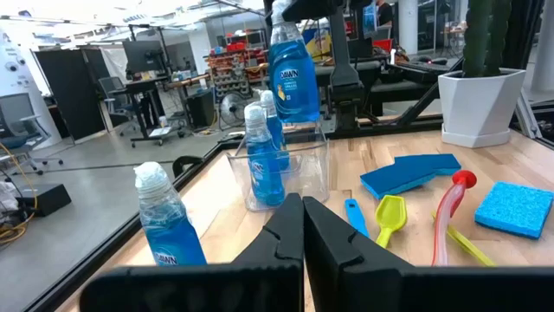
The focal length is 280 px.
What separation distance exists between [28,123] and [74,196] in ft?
5.818

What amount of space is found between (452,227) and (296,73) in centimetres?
28.7

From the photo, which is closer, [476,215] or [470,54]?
[476,215]

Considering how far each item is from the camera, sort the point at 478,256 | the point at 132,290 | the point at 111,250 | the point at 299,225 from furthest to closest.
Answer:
the point at 111,250
the point at 478,256
the point at 299,225
the point at 132,290

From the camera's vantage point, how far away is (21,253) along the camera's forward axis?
201.5cm

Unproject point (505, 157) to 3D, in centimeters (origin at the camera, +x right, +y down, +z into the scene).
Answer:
(39.4, -0.3, 48.4)

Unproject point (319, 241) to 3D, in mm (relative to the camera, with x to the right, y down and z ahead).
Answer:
(11, 22, 76)

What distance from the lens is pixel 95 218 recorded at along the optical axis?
2.305 m

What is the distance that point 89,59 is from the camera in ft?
14.093

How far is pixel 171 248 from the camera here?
25.3 centimetres

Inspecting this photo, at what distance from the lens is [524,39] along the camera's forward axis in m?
0.562

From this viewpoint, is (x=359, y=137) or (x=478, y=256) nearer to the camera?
(x=478, y=256)

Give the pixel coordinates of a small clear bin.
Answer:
(286,177)

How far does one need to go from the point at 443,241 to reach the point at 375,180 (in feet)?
0.553

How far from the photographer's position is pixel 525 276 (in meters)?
0.036

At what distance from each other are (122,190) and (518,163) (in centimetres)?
298.1

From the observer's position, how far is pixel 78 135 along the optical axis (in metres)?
4.322

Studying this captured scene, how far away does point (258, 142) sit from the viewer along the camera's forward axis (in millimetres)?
411
